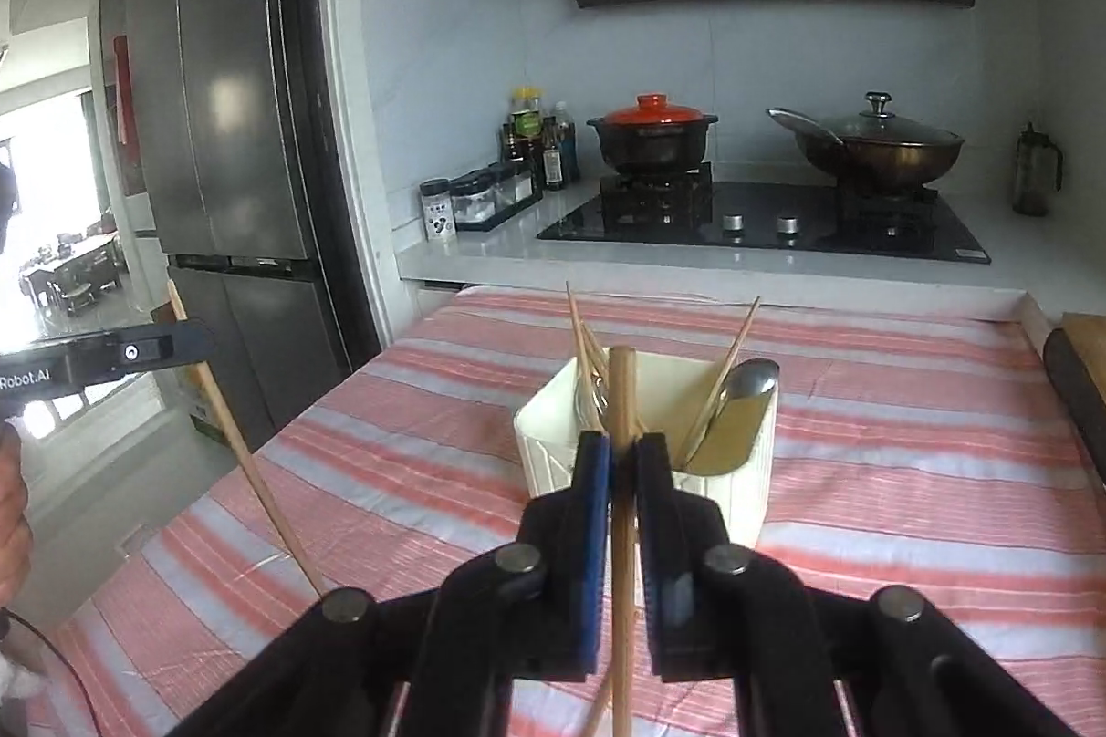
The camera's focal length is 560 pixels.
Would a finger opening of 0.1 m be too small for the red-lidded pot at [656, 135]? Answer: yes
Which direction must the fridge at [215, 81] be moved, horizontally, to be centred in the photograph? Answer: right
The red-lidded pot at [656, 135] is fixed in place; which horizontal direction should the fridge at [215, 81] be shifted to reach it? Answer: right
